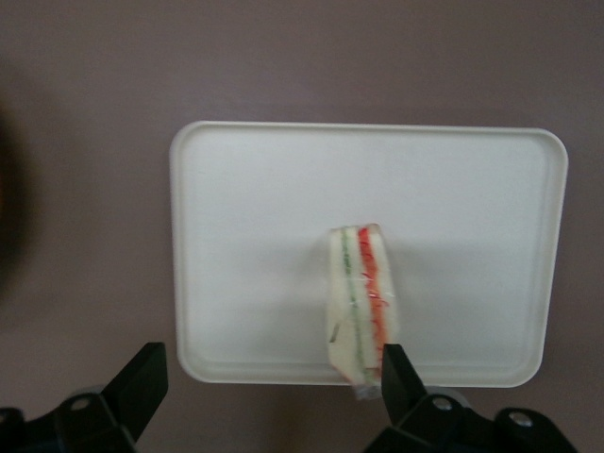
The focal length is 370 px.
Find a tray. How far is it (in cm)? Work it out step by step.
Location: (265, 189)
Endpoints: (173, 257), (554, 266)
Size in pixels = √((554 − 173)² + (266 − 257)²) = 381 px
Real size ≈ 38.7 cm
Distance = focal length × real size ÷ size in pixels = 370 × 38.7 ÷ 381 = 37.6 cm
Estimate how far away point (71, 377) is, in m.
0.393
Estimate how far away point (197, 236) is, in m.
0.366
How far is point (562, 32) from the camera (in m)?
0.335
